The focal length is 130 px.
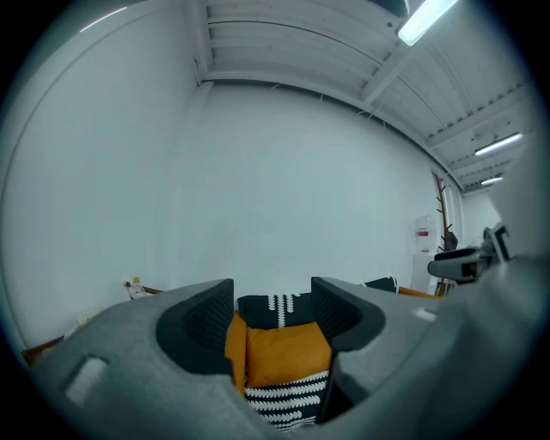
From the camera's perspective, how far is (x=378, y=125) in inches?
50.87

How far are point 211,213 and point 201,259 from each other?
0.35 m

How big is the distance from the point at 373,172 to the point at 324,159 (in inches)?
24.29

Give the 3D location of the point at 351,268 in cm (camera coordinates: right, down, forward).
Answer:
(66.9, 44.3, 100.3)

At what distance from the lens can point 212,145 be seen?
3.047ft

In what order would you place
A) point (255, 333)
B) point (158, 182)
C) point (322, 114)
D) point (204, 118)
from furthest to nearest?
1. point (322, 114)
2. point (204, 118)
3. point (158, 182)
4. point (255, 333)

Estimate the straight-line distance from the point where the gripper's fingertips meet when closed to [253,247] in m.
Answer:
0.83

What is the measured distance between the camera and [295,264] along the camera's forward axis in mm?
938

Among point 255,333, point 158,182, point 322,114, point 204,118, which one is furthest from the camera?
point 322,114

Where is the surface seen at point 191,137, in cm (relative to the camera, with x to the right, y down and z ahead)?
(-71.9, -69.3, 89.7)

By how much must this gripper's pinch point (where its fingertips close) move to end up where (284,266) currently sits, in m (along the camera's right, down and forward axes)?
(0.060, 0.307, 0.814)

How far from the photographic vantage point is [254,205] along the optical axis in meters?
0.94

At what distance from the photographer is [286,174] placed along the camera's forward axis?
999 mm

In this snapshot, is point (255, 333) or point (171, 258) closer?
point (255, 333)

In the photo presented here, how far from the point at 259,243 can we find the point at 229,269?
0.940 ft

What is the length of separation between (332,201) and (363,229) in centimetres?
41.8

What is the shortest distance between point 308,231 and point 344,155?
33.37 inches

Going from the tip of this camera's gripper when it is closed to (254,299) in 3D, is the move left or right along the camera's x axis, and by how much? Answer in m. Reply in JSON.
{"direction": "left", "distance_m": 0.149}

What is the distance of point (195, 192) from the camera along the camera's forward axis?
2.876 ft

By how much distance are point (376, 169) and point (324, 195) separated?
0.81 meters

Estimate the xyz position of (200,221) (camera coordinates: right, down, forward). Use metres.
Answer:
(-0.537, 0.022, 0.866)

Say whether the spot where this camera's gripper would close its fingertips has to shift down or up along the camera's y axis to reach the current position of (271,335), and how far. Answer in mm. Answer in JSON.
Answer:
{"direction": "down", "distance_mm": 664}

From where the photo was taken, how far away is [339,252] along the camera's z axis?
3.282 feet

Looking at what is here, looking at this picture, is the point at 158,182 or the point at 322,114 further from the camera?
the point at 322,114

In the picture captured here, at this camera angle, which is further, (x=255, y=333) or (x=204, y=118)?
(x=204, y=118)

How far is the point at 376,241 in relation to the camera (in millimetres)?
1072

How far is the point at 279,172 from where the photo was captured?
99.3cm
